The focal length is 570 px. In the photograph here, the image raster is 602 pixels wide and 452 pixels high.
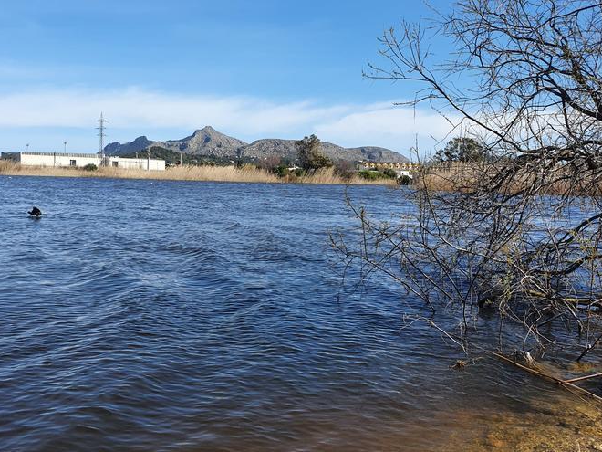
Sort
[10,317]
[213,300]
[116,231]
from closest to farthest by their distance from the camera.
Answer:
[10,317], [213,300], [116,231]

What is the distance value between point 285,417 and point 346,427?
61cm

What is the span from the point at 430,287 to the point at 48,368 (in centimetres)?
669

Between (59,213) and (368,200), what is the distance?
21.7 metres

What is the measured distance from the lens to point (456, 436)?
17.2 feet

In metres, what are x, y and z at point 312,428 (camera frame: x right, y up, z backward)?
(0.11, -1.91, -5.38)

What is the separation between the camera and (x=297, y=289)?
38.2 feet

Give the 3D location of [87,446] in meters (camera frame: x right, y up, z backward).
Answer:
(-1.87, -1.92, -4.96)

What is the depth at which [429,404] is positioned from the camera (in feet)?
19.7

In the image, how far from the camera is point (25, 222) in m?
23.0

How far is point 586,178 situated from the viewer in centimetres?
606

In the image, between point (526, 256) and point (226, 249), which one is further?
point (226, 249)

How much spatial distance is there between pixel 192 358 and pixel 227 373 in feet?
2.32

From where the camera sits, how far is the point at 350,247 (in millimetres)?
17453

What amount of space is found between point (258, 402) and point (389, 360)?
2.14 metres

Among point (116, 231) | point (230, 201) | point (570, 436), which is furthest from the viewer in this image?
point (230, 201)

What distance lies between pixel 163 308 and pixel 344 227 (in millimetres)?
14073

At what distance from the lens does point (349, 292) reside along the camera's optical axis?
11.4 meters

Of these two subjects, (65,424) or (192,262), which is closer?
(65,424)

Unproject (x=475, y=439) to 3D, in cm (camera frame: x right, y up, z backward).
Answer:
(159, -194, -520)

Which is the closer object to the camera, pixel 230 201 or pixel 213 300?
pixel 213 300

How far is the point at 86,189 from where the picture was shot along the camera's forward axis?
50909mm

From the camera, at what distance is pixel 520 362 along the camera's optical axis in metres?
7.28
